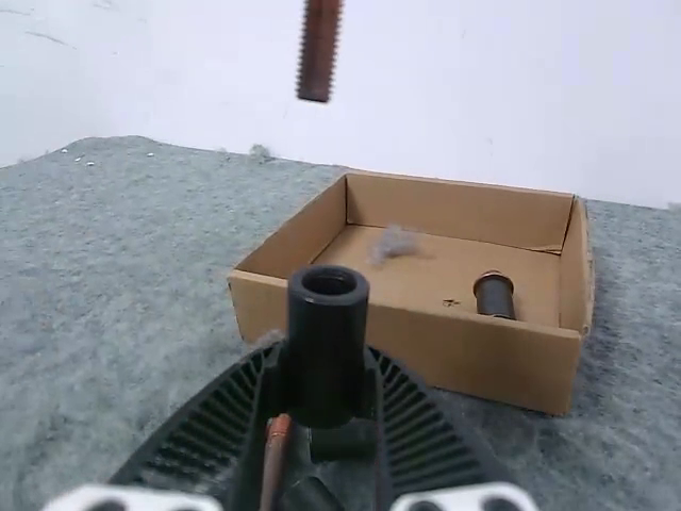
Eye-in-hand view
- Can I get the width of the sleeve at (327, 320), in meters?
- 0.019 meters.
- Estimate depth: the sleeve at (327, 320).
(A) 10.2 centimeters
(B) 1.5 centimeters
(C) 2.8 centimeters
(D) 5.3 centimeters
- (A) 10.2 centimeters
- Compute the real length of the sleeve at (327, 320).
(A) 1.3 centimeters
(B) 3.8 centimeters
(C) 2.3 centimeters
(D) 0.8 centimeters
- (B) 3.8 centimeters
